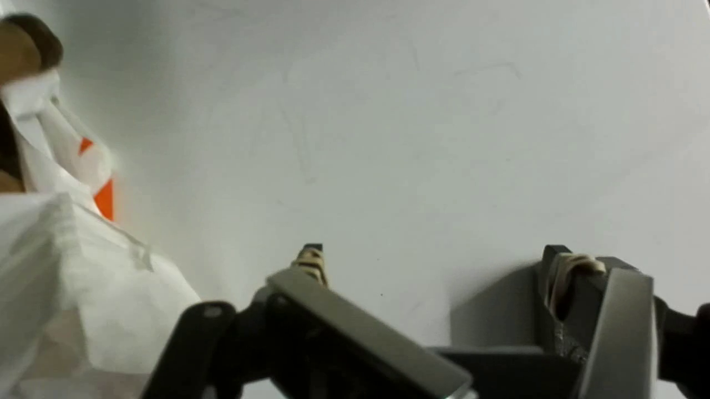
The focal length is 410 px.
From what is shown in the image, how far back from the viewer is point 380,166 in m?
0.250

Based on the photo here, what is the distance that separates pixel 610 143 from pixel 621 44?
0.183 ft

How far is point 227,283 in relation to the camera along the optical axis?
0.866 ft

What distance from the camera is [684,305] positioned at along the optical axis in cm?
24.4

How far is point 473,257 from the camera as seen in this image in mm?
251

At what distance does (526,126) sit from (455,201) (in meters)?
0.061

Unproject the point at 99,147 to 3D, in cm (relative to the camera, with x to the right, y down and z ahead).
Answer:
(-16.5, -3.5, 26.1)

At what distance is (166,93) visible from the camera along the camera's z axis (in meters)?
0.255

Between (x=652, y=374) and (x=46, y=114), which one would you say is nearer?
(x=652, y=374)

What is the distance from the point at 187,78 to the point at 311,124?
82 mm

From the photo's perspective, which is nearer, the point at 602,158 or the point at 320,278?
the point at 320,278

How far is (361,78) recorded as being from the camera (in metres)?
0.246

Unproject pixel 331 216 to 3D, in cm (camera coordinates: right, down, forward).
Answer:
(-1.6, 1.0, 25.5)

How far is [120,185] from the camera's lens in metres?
0.264

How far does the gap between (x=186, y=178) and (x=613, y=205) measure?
262 millimetres

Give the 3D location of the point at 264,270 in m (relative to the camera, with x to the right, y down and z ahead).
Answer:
(-0.060, 0.044, 0.261)

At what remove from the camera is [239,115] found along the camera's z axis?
253 mm

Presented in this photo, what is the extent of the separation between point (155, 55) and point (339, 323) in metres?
0.234

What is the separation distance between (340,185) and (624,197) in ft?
0.553

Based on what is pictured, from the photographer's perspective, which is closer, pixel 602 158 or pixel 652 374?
pixel 652 374

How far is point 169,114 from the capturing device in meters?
0.256

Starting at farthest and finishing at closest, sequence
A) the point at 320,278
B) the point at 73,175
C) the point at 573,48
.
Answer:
the point at 73,175 > the point at 573,48 > the point at 320,278

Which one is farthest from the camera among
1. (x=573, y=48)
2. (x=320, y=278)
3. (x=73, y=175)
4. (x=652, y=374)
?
(x=73, y=175)
